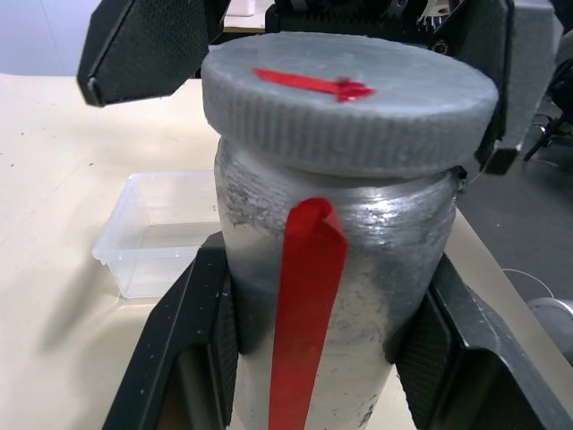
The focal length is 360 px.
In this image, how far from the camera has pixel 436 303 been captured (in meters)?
0.07

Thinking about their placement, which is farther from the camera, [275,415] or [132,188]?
[132,188]

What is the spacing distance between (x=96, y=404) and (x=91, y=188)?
0.23 meters

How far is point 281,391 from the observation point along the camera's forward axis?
0.07 m

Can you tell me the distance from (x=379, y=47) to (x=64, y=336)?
235 mm

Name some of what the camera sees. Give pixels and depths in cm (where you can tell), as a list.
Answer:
- grey lid [350,98]
- clear box [160,234]
- jar [331,296]: 5.9 cm

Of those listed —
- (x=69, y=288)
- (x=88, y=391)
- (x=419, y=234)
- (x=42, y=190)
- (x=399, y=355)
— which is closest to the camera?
(x=419, y=234)

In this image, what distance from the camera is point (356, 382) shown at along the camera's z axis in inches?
2.92

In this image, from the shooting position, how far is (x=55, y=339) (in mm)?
212

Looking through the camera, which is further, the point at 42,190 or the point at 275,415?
the point at 42,190

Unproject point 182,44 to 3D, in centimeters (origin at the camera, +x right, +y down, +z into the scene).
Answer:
(-2.2, -3.7, 7.6)

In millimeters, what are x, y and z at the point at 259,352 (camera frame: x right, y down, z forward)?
(-5, 29, 75)

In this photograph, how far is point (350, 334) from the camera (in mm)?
64

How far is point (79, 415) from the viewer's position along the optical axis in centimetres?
17.6

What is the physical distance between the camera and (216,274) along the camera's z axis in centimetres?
6.9

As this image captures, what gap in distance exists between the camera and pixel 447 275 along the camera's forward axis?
70 mm

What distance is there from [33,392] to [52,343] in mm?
30
